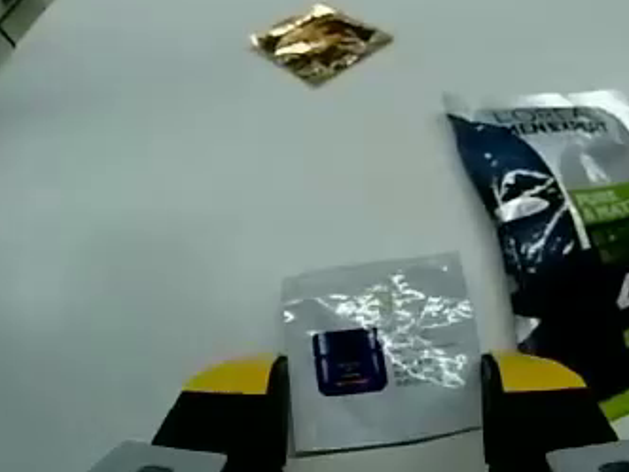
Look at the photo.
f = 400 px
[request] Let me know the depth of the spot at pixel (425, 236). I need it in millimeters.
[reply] 151 mm
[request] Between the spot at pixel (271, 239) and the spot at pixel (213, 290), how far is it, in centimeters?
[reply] 3.1 cm
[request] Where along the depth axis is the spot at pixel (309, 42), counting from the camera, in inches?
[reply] 8.7 in
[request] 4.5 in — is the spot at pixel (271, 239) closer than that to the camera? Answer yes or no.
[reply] no
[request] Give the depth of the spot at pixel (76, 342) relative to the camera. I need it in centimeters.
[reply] 14.6 cm
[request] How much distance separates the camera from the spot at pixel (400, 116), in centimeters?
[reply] 18.3 cm
